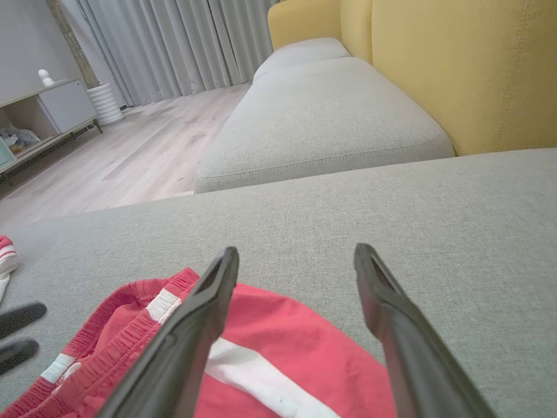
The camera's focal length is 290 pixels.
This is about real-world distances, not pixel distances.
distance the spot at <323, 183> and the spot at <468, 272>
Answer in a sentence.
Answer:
Between the spot at <323, 183> and the spot at <468, 272>, the distance is 21.9 centimetres.
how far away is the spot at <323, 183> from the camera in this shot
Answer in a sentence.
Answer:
From where the picture was taken, the spot at <323, 183> is about 40.0 centimetres away.
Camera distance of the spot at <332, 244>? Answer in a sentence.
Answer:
The spot at <332, 244> sits 28.1 centimetres from the camera.
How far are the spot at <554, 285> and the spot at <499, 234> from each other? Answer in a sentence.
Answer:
Between the spot at <554, 285> and the spot at <499, 234>, the distance is 6.2 centimetres.
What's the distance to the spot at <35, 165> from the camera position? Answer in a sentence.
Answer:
The spot at <35, 165> sits 249.3 centimetres from the camera.
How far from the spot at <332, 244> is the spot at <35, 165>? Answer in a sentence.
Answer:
The distance from the spot at <35, 165> to the spot at <332, 244> is 308.1 centimetres.
